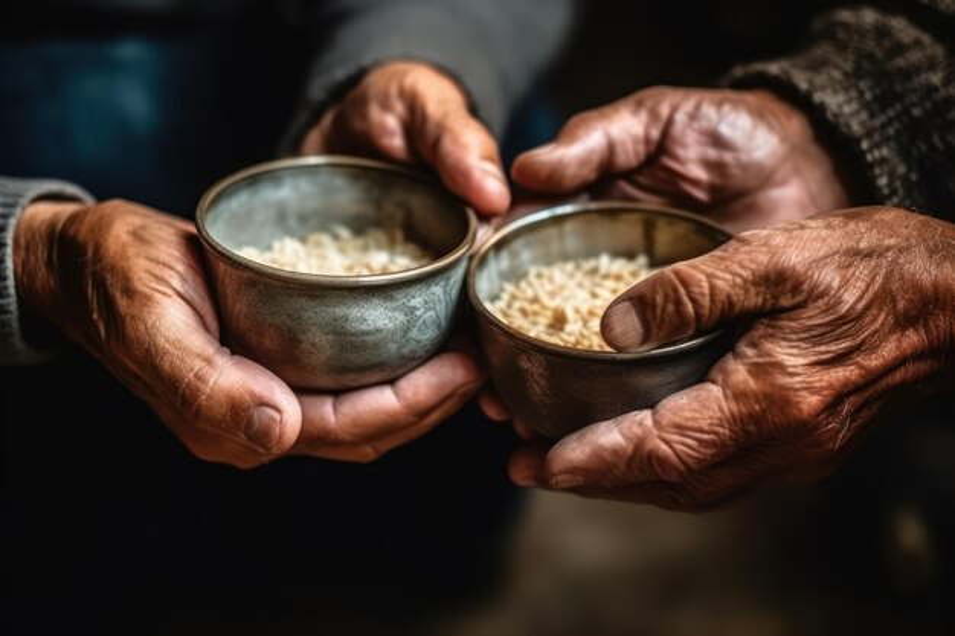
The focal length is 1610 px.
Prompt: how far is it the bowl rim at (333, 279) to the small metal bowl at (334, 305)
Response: 0.5 inches

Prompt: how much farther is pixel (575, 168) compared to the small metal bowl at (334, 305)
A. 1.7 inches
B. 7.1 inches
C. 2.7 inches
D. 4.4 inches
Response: D

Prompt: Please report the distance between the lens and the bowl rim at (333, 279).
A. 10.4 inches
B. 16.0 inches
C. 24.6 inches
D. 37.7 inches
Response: C

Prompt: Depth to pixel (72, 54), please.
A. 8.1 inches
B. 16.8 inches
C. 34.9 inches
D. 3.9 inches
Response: C

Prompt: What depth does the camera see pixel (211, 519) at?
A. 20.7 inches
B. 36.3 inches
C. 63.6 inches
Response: B

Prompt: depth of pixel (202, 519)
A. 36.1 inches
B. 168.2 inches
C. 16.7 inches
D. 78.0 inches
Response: A

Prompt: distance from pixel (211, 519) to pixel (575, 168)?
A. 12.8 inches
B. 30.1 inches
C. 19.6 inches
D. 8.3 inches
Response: A

